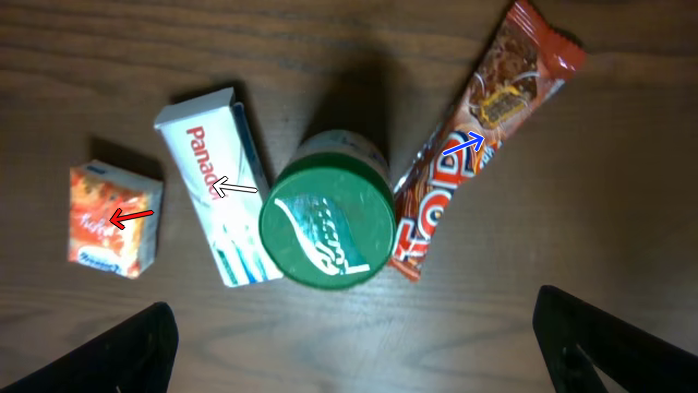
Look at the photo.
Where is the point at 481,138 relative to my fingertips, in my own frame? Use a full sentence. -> The gripper-frame move from the fingertips to the point at 481,138 is 7.7 centimetres to the right, 1.6 centimetres up and 12.8 centimetres forward.
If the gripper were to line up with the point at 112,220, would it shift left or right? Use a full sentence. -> Measured against the claw, the point at 112,220 lies left.
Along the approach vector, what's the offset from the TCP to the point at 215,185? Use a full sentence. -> The forward distance from the fingertips along the approach axis to the point at 215,185 is 13.4 centimetres.
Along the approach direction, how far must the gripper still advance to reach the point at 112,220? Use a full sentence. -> The forward offset of the point at 112,220 from the gripper's fingertips along the tool axis is 13.1 centimetres.
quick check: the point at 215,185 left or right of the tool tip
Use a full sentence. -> From the hand's current position, the point at 215,185 is to the left.
